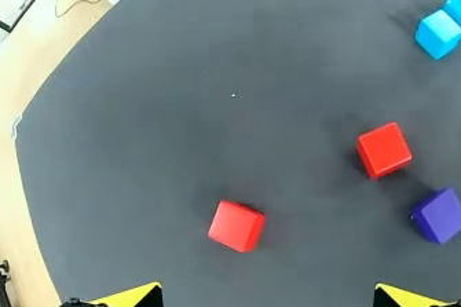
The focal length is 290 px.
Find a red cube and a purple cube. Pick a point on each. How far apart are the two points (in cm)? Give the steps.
Red cube: at (383, 149), depth ≈ 19.2 cm
Purple cube: at (441, 216), depth ≈ 17.5 cm
Offset across the image ≈ 6.2 cm
Depth offset = 19.2 - 17.5 = 1.7 cm
Straight-line distance = √(offset across the image² + depth offset²) = √(6.2² + 1.7²) = 6.4 cm
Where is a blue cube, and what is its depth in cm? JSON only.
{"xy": [438, 35], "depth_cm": 19.0}
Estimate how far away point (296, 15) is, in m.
0.253
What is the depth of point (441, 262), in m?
0.197
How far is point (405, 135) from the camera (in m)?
0.217
